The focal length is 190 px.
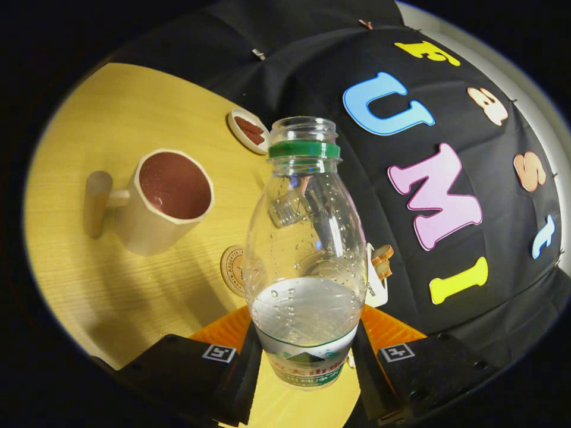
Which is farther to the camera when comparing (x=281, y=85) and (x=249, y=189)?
(x=281, y=85)

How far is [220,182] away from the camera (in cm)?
39.5

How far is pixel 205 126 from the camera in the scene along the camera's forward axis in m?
0.458

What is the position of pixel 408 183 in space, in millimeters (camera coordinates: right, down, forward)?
(409, -125, 556)

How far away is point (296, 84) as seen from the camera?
71.4cm

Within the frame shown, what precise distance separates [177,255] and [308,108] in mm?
772

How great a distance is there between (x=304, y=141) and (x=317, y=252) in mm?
54

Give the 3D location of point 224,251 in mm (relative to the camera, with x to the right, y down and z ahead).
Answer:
(-98, 67, 294)

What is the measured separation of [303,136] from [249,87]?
3.364 ft

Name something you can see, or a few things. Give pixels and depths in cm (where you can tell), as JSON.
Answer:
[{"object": "wooden table", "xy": [102, 119]}, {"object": "clear plastic bottle", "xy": [304, 249]}, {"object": "round wooden coaster", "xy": [234, 269]}, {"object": "beige cup", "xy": [164, 199]}, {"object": "small round dish", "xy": [248, 130], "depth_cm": 62.2}]

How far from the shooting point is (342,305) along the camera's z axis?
0.256 ft

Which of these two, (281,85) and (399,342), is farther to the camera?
(281,85)

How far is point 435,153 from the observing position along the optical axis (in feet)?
1.647

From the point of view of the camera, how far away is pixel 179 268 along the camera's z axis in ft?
0.710

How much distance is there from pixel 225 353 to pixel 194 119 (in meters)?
0.566

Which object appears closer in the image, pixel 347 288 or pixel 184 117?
pixel 347 288

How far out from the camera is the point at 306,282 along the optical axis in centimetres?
7.7

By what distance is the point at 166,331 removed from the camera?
5.78 inches
